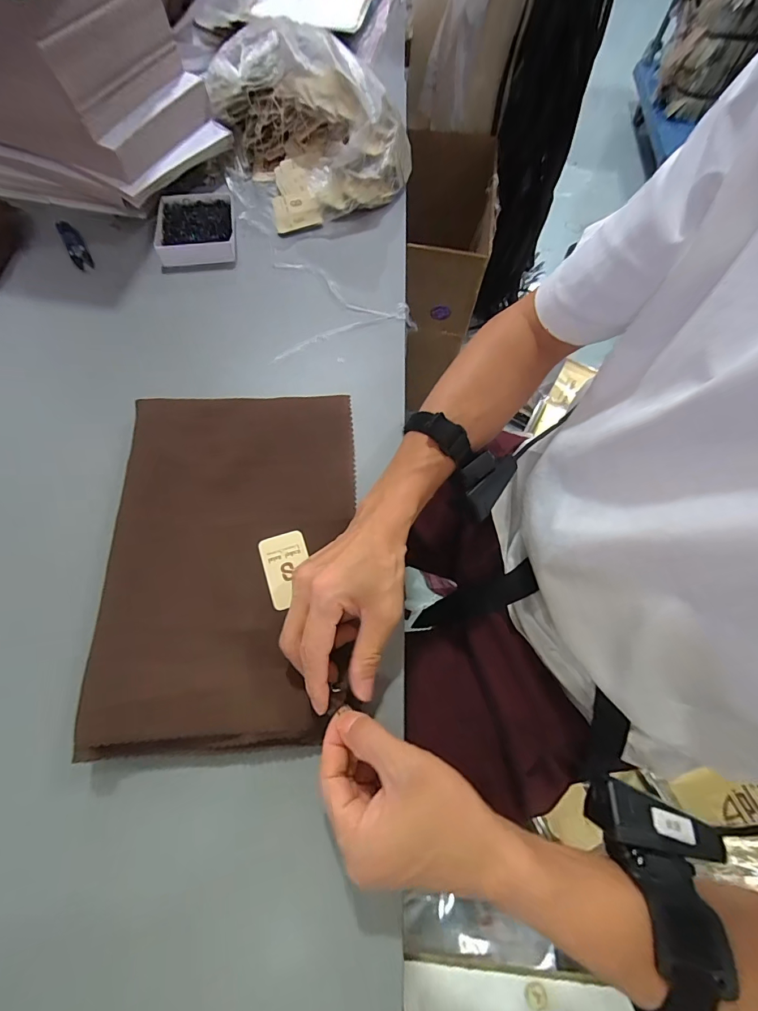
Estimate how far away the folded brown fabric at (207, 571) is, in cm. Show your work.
Edge pixels: (250, 397), (193, 749)
Real size ≈ 31.8 cm
Apparent size = √((250 - 193)² + (749 - 397)²) = 357 px
Focal length ≈ 420 px
Distance = focal length · real size / apparent size = 420 · 31.8 / 357 = 37.4 cm
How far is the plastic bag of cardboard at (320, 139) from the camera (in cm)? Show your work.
Edge pixels: (253, 19), (353, 213)
Real size ≈ 31.0 cm
Apparent size = √((353 - 253)² + (213 - 19)²) = 218 px
Distance = focal length · real size / apparent size = 420 · 31.0 / 218 = 59.7 cm
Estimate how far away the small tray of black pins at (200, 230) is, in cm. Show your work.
Edge pixels: (155, 231), (235, 231)
Real size ≈ 10.8 cm
Apparent size = 235 - 155 = 80 px
Distance = focal length · real size / apparent size = 420 · 10.8 / 80 = 56.7 cm
